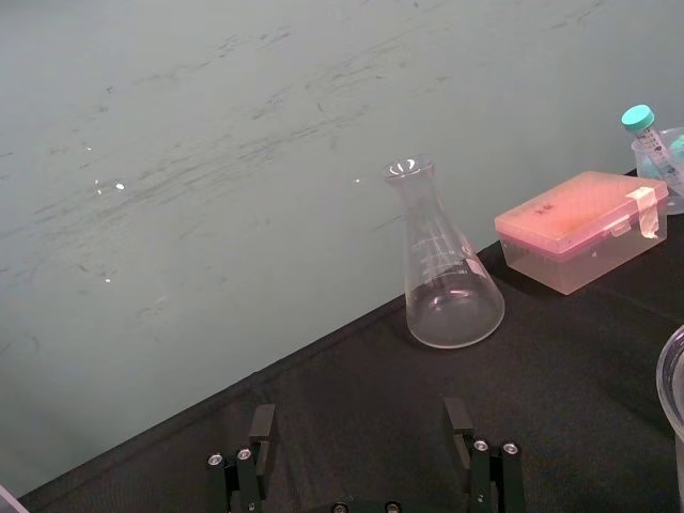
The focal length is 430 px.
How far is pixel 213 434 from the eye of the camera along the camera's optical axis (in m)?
0.365

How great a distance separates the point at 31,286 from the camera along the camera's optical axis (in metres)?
0.545

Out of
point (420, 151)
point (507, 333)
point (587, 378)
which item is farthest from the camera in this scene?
point (420, 151)

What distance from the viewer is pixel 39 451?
61.6 cm

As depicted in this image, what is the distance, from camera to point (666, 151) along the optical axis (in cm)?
34.5

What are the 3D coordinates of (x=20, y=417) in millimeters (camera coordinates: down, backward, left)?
(228, -594, 460)

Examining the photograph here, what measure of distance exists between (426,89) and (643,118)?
0.347 metres

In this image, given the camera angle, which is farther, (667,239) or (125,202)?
(125,202)

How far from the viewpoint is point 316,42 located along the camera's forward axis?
0.564m

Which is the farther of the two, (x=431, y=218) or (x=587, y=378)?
(x=431, y=218)

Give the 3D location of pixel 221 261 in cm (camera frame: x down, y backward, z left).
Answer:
(0.7, -60.9, 17.8)

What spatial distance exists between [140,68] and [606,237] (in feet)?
1.754

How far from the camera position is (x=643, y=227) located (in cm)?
32.7

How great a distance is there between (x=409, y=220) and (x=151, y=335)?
18.03 inches

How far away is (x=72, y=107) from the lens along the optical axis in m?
0.505

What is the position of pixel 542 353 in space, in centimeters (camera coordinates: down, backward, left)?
(6.6, -28.9, -13.5)

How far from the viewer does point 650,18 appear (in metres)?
0.690

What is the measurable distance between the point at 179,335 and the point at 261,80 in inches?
14.92

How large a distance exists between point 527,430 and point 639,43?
751 mm

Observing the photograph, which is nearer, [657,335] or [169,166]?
[657,335]

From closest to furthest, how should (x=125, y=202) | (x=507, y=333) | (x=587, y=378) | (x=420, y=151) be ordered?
(x=587, y=378) < (x=507, y=333) < (x=125, y=202) < (x=420, y=151)

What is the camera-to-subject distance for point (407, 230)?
33.6cm

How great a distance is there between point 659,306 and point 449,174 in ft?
1.408
